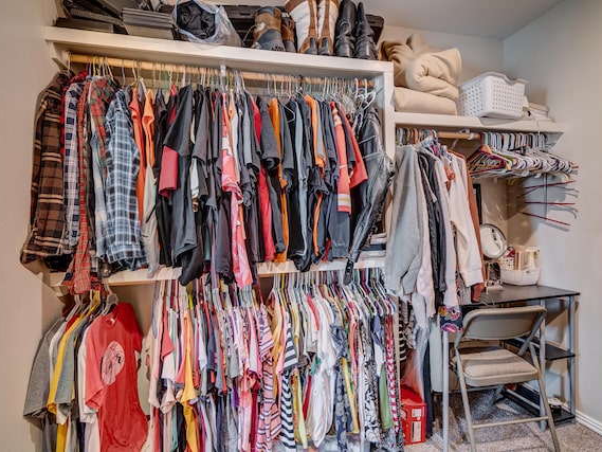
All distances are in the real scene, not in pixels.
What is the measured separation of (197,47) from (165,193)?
2.21ft

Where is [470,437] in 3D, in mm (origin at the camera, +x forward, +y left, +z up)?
(1532, -855, -1066)

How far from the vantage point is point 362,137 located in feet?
4.96

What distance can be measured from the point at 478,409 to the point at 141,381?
6.78 feet

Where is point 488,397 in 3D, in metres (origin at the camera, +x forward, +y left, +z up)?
(2.12, -1.31, -1.20)

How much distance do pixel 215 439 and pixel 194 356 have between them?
447mm

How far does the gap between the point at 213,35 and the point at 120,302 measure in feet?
4.52

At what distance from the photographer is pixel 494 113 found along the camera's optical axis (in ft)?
5.89

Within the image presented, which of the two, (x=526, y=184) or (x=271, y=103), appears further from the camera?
(x=526, y=184)

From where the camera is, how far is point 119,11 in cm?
139

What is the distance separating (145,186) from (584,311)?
2511 millimetres

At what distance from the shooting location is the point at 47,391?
3.88 feet

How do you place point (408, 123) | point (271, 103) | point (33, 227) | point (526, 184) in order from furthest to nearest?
point (526, 184) > point (408, 123) > point (271, 103) > point (33, 227)

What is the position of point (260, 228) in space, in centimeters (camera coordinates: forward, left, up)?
(136, 17, -1)

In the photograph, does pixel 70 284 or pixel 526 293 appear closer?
pixel 70 284

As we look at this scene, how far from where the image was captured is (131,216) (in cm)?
121

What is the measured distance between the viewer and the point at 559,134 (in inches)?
77.4

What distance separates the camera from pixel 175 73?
155 cm

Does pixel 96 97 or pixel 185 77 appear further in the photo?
pixel 185 77

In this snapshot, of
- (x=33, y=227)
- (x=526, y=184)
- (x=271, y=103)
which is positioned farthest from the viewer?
(x=526, y=184)

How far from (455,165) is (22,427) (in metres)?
2.07

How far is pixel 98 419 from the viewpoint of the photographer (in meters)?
1.30

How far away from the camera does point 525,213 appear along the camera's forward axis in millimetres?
2196
